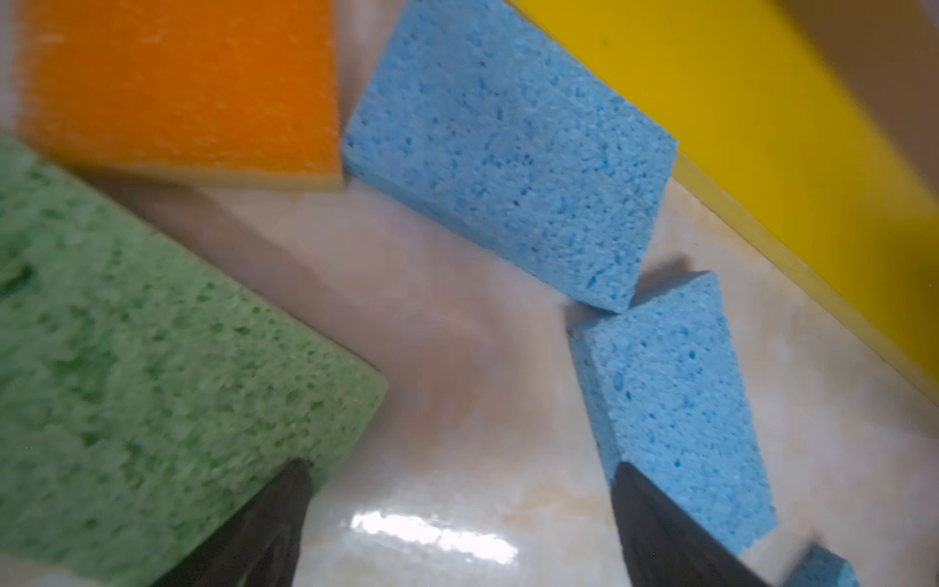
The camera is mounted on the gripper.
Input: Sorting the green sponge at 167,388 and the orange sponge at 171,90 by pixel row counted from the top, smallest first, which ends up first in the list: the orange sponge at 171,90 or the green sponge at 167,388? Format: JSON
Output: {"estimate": "the orange sponge"}
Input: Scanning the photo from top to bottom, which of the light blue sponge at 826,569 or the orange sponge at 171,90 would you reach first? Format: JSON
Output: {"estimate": "the orange sponge"}
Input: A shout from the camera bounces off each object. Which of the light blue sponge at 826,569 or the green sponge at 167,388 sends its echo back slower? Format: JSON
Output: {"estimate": "the light blue sponge"}
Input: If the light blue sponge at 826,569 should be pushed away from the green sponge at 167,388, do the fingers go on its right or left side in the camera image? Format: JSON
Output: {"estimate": "left"}
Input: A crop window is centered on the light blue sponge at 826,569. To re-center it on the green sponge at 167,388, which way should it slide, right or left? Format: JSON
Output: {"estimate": "left"}
